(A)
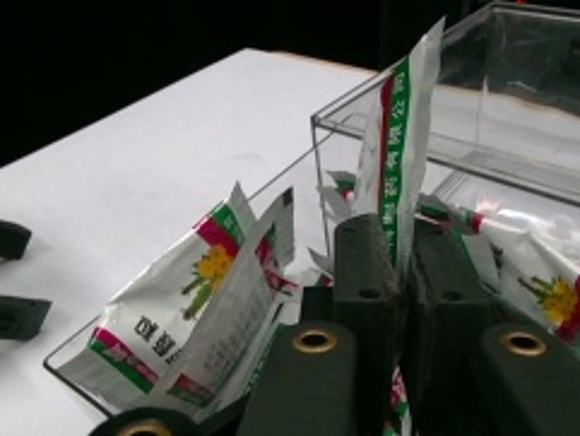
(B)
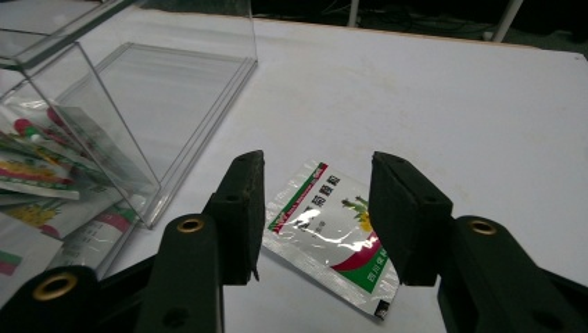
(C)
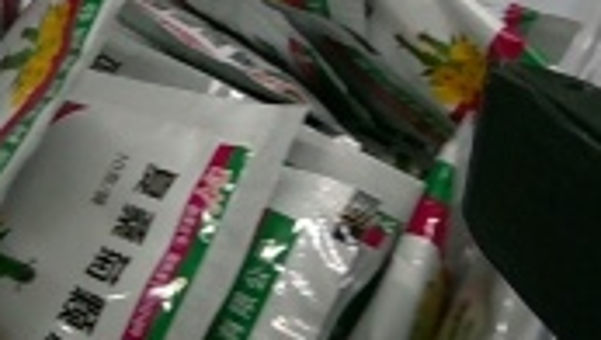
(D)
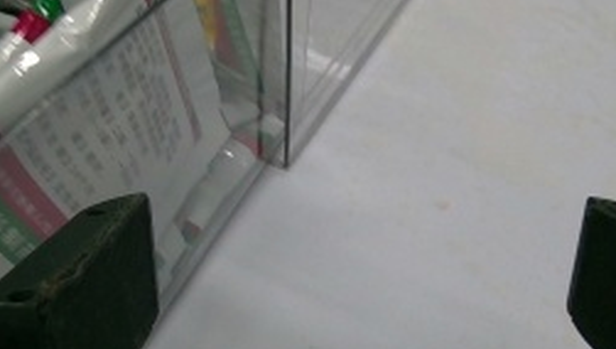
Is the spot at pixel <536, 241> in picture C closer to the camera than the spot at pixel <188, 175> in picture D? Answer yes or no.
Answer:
yes
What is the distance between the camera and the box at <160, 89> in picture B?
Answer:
10.5 in
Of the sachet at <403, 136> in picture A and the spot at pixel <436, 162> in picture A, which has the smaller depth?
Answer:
the sachet at <403, 136> in picture A
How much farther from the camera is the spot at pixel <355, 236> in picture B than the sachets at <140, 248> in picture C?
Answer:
1.5 in
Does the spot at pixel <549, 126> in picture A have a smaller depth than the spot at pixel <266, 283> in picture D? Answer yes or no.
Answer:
no
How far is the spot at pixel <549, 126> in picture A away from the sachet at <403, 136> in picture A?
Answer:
11.7 in
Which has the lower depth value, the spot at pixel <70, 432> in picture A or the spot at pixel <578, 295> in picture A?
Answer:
the spot at pixel <578, 295> in picture A
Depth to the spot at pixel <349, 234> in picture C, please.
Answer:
5.4 in
